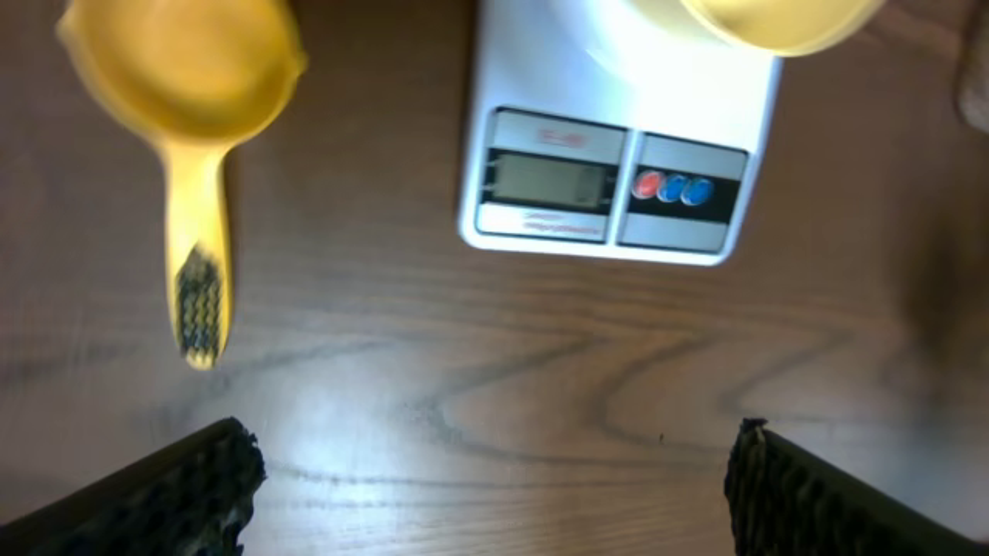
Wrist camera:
To aim at the yellow plastic scoop at (197,170), where should the TCP go, across and up or down? Report lengths in centimetres. Just the number. Positive means right and down.
(-10.7, -2.9)

Project the fingertip-to-yellow plastic scoop at (197,170) vector onto the approach axis: how long is it? Report lengths in centimetres. Just the number.
10.5

